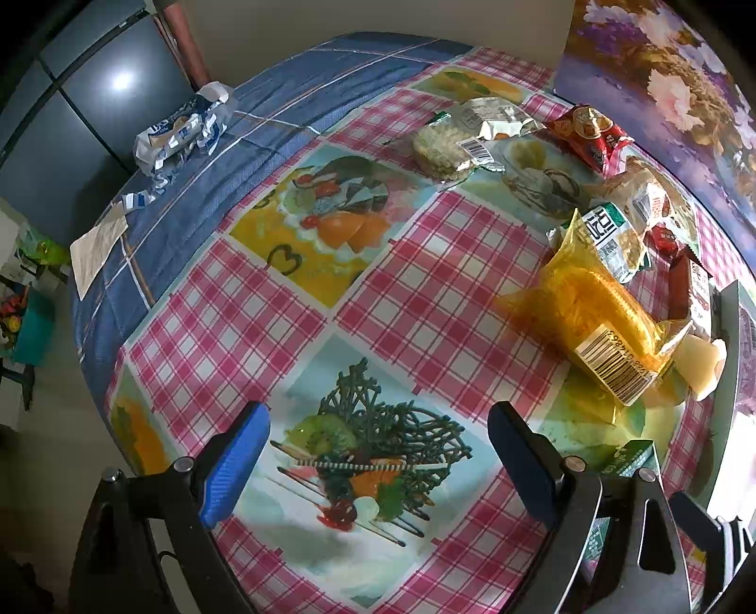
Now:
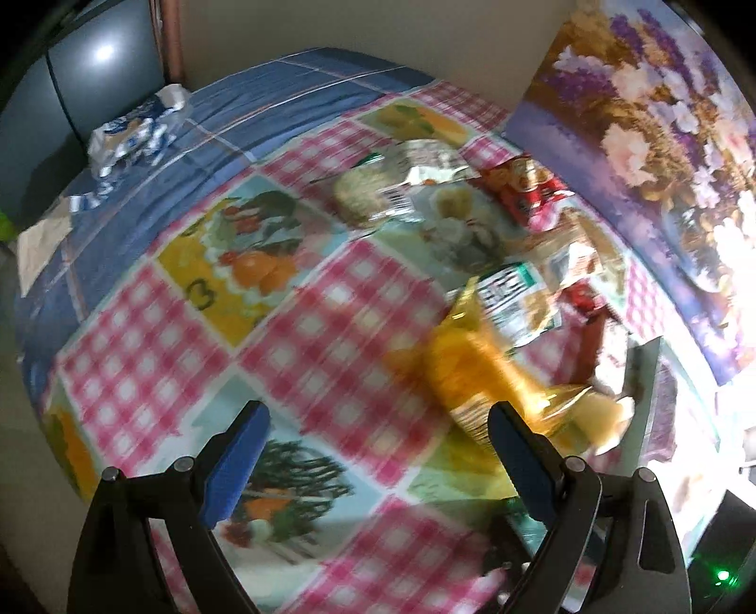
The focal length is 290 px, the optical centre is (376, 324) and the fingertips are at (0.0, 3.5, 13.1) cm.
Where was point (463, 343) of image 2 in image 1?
[578, 274]
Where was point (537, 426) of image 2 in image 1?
[651, 363]
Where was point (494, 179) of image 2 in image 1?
[559, 130]
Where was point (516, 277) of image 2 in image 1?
[606, 216]
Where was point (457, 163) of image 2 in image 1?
[522, 116]
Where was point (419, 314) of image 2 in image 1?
[520, 259]
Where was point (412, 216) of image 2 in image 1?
[495, 165]
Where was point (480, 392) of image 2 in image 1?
[602, 324]
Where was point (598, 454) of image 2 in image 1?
[699, 400]
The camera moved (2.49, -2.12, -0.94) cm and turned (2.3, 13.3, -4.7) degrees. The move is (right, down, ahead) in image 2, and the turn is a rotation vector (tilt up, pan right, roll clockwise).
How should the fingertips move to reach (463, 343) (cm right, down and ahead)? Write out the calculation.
In image 1: (578, 274)
Lens distortion: too large to triangulate
Depth by eye ≈ 13.9 cm
Right of the camera ≈ 4.3 cm
Down from the camera ≈ 1.0 cm
Offset = (right, down, depth) - fingertips = (4.3, 1.0, 13.9) - (0.0, 3.5, 13.1) = (4.3, -2.5, 0.8) cm
Would the fingertips close on that exact spot? no
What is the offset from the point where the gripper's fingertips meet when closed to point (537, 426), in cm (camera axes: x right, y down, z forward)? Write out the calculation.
In image 1: (651, 363)
Lens distortion: large, but it has little effect on this depth
With the camera's turn undone = (651, 363) rotated by (-2.3, -13.3, 4.7) degrees = (542, 384)
Parallax in y = 384 - 426 = -42 px
Pixels from centre = 384 - 324 = 60 px
Depth = (focal length × move down - pixels from centre × move ahead) / parallax = (290 × (-2.12) - 60 × (-0.94)) / (-42) = (-614.8 - (-56.4)) / (-42) = -558.4 / (-42) = 13.3 cm
Right of the camera ≈ 8.7 cm
Down from the camera ≈ 5.5 cm
Offset = (right, down, depth) - fingertips = (8.7, 5.5, 13.3) - (0.0, 3.5, 13.1) = (8.7, 2.0, 0.2) cm
Would the fingertips close on that exact spot? no
